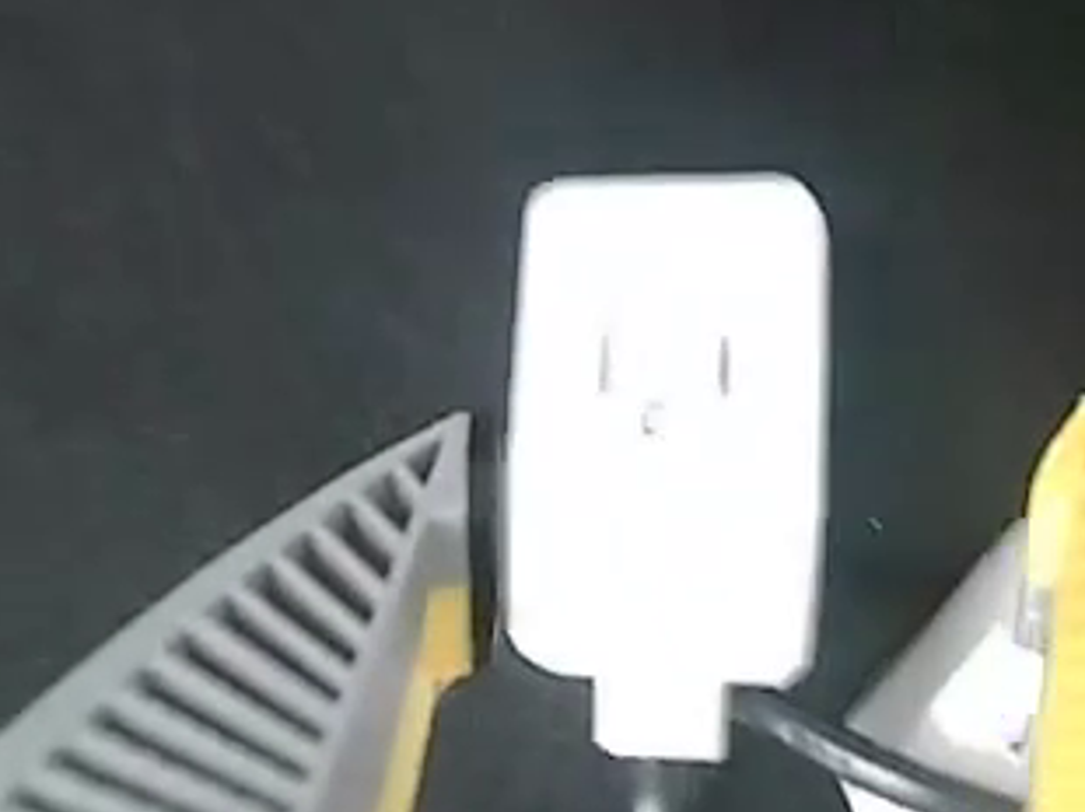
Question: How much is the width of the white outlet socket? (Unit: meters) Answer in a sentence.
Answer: It measures about 0.024 m.

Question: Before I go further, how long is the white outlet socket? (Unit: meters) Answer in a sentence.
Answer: I'd put the white outlet socket at 0.045 m.

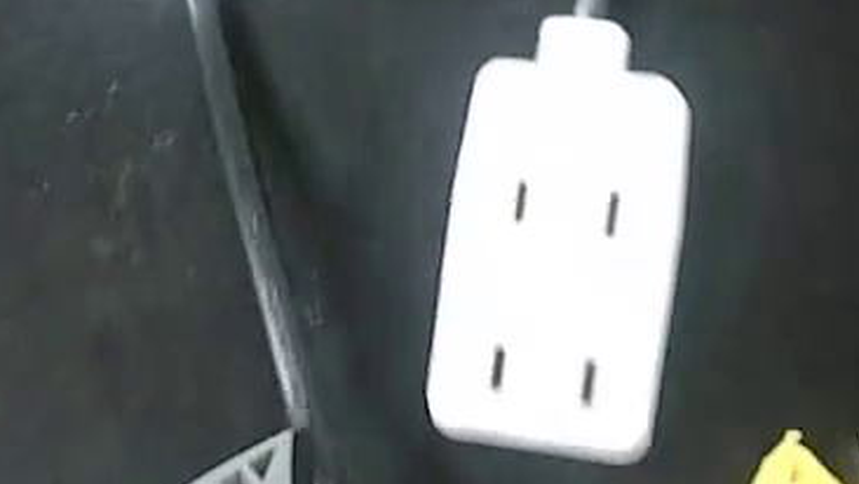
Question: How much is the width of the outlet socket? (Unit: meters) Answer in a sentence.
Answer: It measures about 0.028 m.

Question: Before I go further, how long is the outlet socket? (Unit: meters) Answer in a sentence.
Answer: I'd put the outlet socket at 0.055 m.

